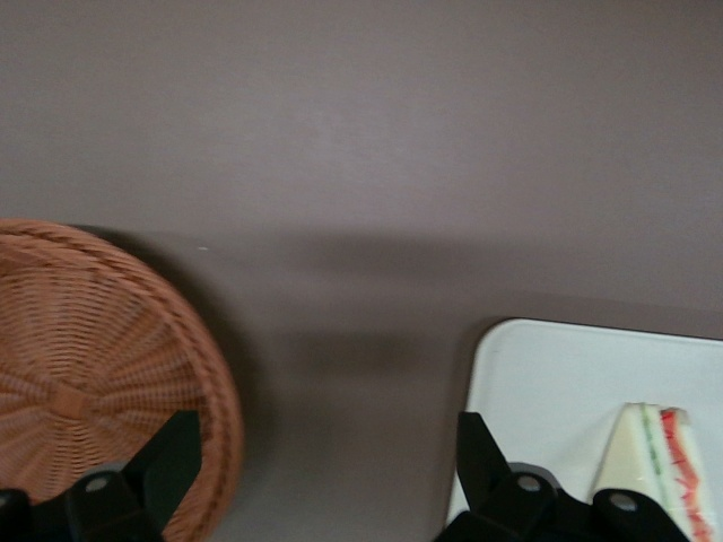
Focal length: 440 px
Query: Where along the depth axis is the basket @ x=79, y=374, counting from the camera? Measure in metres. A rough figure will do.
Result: 0.35 m
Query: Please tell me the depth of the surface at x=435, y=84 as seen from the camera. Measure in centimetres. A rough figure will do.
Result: 31 cm
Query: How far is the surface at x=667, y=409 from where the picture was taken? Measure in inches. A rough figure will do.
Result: 14 in
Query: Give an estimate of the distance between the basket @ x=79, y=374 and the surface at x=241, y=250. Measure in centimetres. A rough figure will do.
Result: 17 cm
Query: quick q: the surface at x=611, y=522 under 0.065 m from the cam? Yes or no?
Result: No
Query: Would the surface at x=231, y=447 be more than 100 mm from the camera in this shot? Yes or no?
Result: Yes
